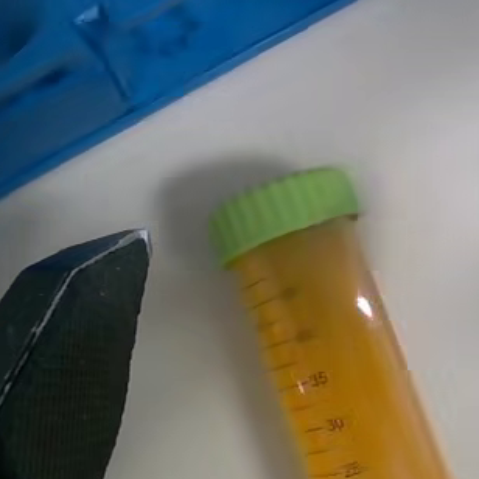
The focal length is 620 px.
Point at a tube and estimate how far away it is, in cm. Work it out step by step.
Location: (347, 400)
Edges: (280, 406), (407, 364)
Apparent span = sqrt((407 - 280)^2 + (406 - 364)^2) = 134 px
Actual span ≈ 2.9 cm
Distance from the camera = focal length * actual span / apparent span = 620 * 2.9 / 134 = 13.4 cm
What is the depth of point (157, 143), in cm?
16.1
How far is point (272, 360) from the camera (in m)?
0.135
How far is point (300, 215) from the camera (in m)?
0.131
